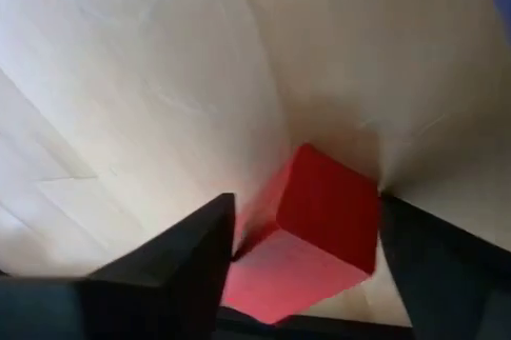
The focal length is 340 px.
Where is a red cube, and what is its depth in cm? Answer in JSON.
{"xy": [310, 237], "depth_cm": 8.3}
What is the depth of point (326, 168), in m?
0.095
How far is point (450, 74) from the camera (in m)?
0.072
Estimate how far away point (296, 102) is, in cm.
8.7
